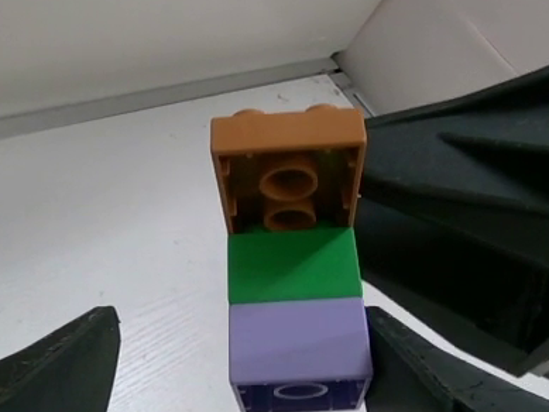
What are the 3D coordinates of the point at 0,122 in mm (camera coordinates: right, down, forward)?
(-242, -74, 486)

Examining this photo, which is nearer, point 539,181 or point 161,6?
point 539,181

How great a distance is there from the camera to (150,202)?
500 millimetres

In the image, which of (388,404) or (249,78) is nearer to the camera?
(388,404)

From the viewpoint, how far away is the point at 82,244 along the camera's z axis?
442 mm

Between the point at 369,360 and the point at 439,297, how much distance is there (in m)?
0.054

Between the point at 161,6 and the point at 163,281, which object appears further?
the point at 161,6

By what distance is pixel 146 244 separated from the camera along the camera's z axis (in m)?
0.470

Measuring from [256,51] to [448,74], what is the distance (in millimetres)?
256

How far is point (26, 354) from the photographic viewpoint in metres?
0.103

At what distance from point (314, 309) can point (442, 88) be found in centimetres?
68.5

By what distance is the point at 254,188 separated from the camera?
5.15 inches

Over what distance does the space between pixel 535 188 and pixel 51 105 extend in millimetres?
488

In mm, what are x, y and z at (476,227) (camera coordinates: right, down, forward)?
(48, 5, 133)

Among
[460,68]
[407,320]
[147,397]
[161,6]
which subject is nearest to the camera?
[147,397]

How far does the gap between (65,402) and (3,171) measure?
1.289 feet

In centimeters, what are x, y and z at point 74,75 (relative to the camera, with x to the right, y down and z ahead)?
(-18.7, -12.1, 51.9)

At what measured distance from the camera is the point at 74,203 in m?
0.461

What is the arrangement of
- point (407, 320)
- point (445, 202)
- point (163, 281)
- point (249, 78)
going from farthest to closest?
1. point (249, 78)
2. point (407, 320)
3. point (163, 281)
4. point (445, 202)

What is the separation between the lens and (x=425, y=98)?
775mm

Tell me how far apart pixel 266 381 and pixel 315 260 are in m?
0.032

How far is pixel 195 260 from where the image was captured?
0.485 metres

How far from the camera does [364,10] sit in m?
0.773
